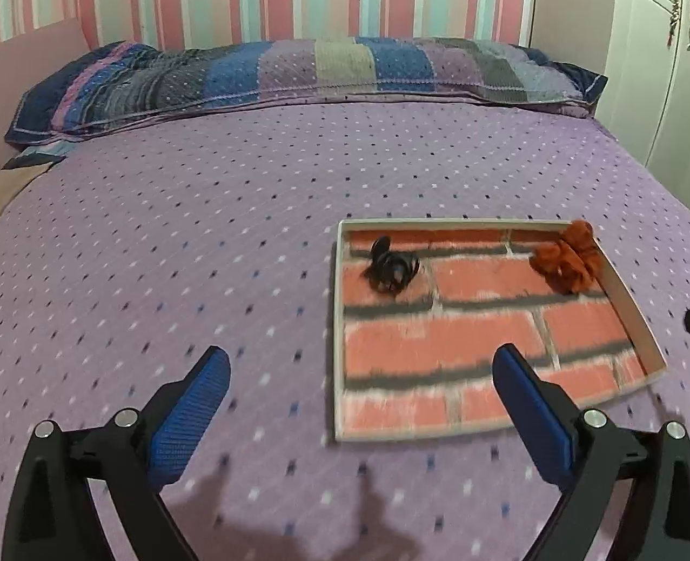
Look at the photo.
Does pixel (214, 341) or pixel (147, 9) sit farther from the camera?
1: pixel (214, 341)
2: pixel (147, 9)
2

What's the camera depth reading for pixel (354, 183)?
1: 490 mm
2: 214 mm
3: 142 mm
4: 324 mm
1

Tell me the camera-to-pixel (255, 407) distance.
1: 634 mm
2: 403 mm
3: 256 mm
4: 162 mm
3

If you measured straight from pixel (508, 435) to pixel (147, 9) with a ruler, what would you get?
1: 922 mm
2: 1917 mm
2

